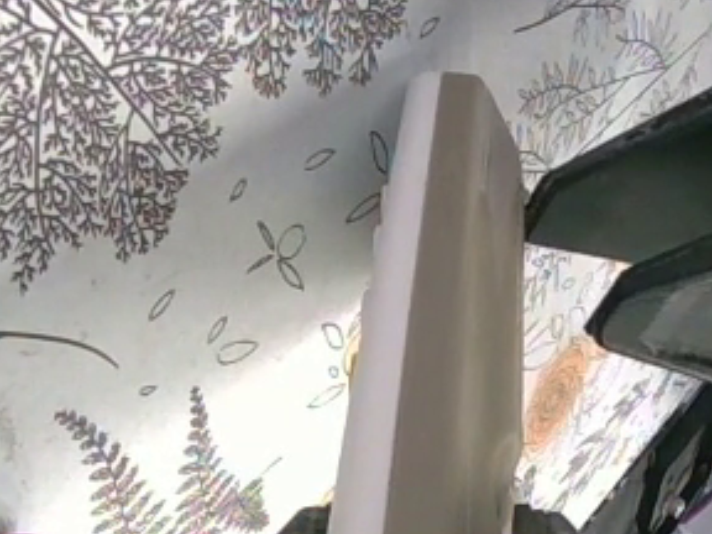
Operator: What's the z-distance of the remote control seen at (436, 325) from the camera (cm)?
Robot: ~13.5 cm
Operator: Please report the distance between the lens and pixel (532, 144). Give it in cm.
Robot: ~24.8 cm
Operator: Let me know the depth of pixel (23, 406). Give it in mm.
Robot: ~150 mm
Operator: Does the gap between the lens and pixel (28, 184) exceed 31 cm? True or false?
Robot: false
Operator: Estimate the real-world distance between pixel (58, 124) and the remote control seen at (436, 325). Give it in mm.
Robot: ~53 mm
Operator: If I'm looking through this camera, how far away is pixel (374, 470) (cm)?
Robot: ~11.7 cm
